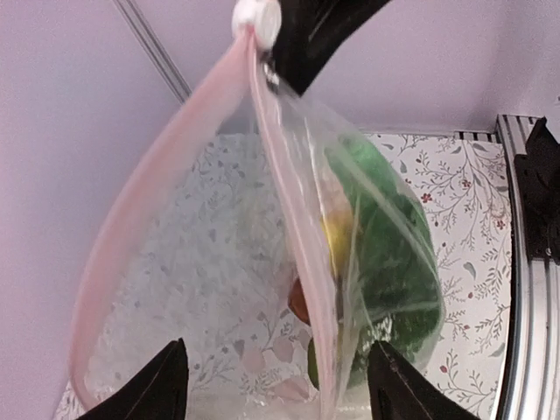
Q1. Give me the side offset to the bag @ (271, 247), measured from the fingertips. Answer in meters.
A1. Just about 0.011 m to the left.

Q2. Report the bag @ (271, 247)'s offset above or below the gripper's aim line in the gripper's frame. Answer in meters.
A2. Move the gripper 0.185 m down.

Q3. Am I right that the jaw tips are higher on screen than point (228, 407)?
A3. Yes.

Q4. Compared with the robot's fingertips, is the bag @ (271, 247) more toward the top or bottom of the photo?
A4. The bag @ (271, 247) is closer to the top edge than the robot's fingertips.

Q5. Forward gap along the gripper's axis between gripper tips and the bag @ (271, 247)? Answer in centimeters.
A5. 35.1 cm or so.

